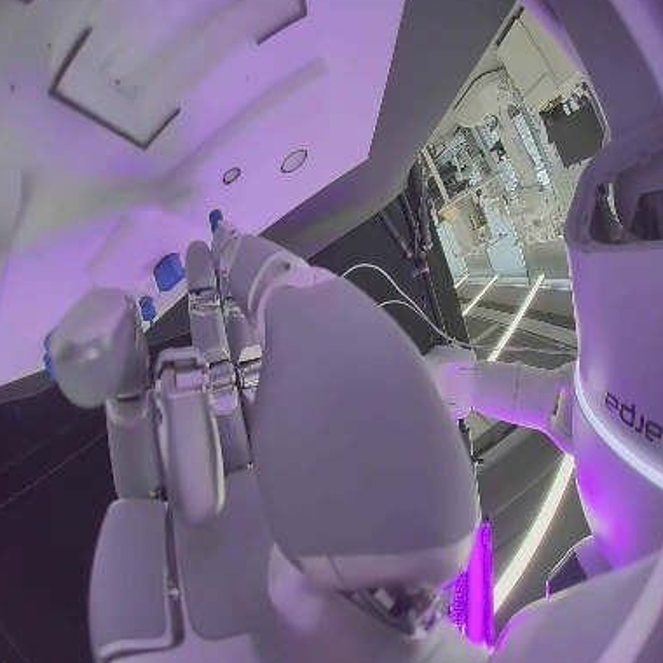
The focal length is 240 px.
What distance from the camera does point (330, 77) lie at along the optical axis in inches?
3.91

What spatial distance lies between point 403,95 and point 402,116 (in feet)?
0.113

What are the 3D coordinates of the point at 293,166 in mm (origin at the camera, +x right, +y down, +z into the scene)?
(-26, -101, 161)

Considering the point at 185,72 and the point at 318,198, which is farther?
the point at 318,198

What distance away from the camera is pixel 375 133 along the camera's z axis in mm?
195

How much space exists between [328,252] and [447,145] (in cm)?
305.4

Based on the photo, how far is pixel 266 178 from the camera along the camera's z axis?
0.154 m

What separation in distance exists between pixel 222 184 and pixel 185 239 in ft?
0.176

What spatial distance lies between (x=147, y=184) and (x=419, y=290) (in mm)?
733

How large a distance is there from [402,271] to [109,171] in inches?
28.45

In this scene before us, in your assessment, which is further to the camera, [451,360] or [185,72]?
[451,360]

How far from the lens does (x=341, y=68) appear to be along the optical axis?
97 mm

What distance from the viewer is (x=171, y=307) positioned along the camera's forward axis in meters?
0.289

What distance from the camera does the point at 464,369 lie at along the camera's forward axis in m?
0.428

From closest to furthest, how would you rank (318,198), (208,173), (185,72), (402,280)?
(185,72), (208,173), (318,198), (402,280)

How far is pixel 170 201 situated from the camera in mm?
106

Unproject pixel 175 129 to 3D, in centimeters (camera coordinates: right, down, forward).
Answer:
(-6.4, -6.9, 7.0)

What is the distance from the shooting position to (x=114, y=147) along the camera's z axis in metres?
0.055

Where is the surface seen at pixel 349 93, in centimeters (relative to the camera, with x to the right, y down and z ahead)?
(1.6, -11.9, 12.0)

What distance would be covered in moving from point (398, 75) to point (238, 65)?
123 mm

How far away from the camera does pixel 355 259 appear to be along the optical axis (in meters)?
0.689

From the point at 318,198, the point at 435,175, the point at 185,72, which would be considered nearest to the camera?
the point at 185,72
